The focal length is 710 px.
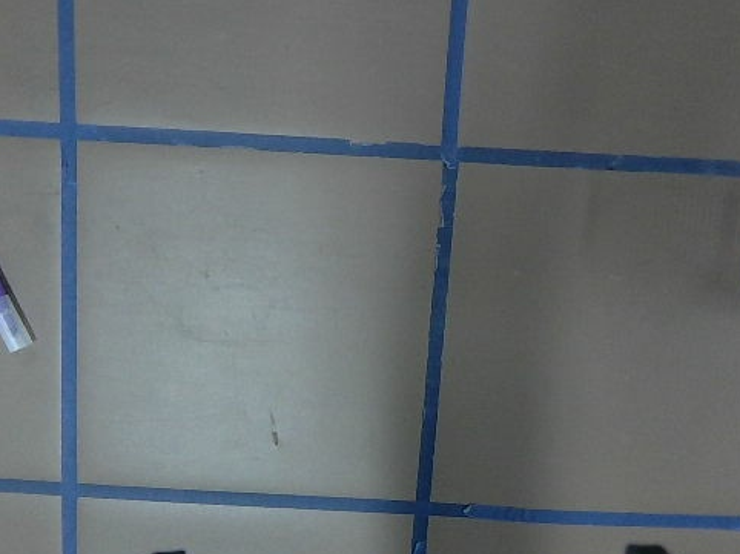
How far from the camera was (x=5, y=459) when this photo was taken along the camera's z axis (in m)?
0.472

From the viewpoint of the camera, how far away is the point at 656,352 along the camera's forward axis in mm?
476

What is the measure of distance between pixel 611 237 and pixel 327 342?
0.196 m

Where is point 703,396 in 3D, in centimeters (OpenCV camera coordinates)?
(22.3, 8.0, 48.0)

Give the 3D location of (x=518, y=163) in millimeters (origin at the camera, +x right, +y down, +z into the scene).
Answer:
(94, -72, 458)

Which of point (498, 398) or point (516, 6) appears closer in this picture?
point (516, 6)

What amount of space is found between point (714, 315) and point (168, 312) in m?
0.358

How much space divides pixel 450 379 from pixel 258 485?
0.492 feet

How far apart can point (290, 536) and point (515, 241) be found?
0.827 ft

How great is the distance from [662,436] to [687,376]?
1.72 inches

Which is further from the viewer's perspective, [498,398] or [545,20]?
[498,398]

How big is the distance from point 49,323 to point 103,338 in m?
0.036

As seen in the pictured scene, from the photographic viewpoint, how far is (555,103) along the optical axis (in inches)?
17.87

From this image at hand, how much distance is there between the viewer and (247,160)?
453mm

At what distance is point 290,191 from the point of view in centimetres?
45.6

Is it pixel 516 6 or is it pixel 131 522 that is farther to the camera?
pixel 131 522

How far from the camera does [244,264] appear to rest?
0.461m

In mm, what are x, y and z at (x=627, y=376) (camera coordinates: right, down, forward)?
(171, 67, 477)

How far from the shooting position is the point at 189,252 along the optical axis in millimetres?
459

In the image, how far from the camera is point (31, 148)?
44.8 centimetres

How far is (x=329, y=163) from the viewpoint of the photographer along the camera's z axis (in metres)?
0.455
